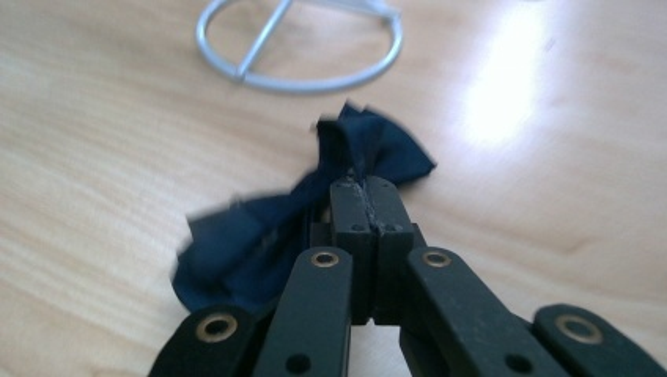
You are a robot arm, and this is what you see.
### what depth is the point at (356,189) at
(in inches) Roughly is fine.
4 in

### How distant is the point at (584,142) from the point at (356,189) (inches)? Roughly is fine.
6 in

### Find the depth of the point at (578,187). (in inches) Roughly is fine.
7 in

### The point at (342,313) and the point at (406,16): which is further from the camera?
the point at (406,16)

### Report the depth value at the point at (571,272). (in inches) Roughly is fine.
6 in

